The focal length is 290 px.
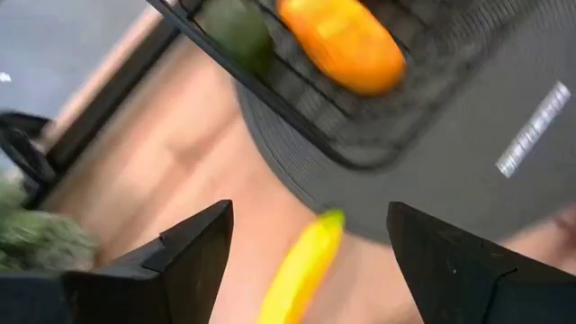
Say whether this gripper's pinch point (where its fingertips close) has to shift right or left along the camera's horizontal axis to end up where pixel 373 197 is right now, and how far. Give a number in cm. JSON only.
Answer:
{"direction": "right", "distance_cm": 6.6}

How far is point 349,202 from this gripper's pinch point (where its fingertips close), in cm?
16.4

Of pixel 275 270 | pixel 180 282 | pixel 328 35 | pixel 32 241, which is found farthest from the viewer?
pixel 275 270

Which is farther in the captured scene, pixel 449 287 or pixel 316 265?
pixel 316 265

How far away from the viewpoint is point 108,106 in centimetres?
27.0

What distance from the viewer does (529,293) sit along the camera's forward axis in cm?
5.2

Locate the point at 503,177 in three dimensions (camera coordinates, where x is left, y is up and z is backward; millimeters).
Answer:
(-194, -12, -261)

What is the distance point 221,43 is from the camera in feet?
0.807

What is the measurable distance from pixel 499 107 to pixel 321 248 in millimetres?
208

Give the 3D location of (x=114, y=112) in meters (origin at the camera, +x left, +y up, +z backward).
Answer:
(0.168, 0.050, -0.278)

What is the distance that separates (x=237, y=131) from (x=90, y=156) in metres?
0.146

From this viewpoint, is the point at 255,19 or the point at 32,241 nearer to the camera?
the point at 32,241

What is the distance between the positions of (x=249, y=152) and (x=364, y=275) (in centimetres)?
15.4

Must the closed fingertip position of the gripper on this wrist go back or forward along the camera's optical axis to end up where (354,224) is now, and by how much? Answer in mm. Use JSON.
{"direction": "forward", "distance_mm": 155}

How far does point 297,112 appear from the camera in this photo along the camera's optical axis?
10.77 inches

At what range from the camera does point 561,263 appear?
255mm

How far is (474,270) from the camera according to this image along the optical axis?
65 mm

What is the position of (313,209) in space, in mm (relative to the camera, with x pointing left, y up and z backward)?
(-22, -41, -268)

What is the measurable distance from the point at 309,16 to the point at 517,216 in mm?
252

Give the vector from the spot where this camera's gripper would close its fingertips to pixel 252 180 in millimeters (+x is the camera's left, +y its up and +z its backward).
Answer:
(45, 4, -163)

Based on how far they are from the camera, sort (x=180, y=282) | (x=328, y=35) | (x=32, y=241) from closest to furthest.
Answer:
1. (x=180, y=282)
2. (x=32, y=241)
3. (x=328, y=35)

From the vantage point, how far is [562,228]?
25.7 centimetres

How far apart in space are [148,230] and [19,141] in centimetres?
13.6

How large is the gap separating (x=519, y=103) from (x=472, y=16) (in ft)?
0.301

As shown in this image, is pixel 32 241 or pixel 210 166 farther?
pixel 210 166

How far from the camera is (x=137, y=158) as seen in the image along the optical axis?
0.914 feet

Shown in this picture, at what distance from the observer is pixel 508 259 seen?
0.211ft
